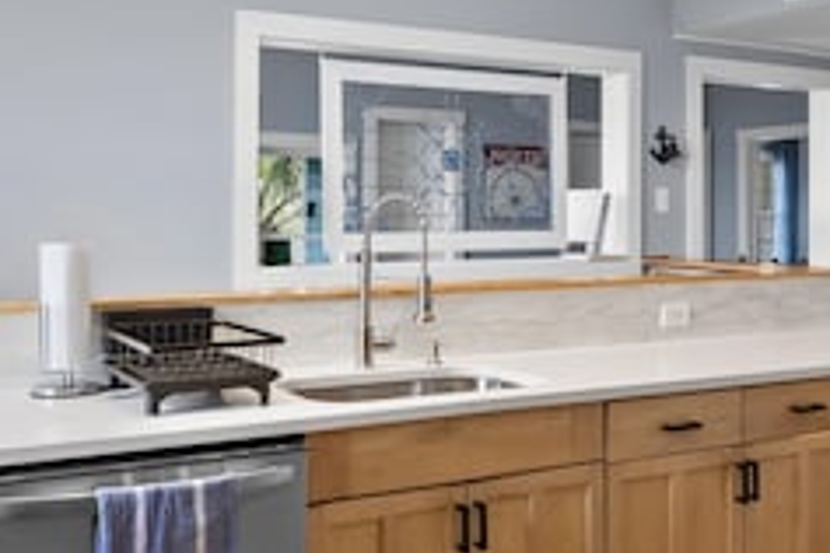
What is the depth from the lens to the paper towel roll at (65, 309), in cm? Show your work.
Edges: (63, 241), (68, 376)
Physical span across the view ≈ 30.9 cm
Span in the image = √((68 − 63)² + (376 − 241)²) = 135 px
Focal length ≈ 1100 px
Distance = focal length × physical span ÷ span in the image = 1100 × 30.9 ÷ 135 = 251.8 cm
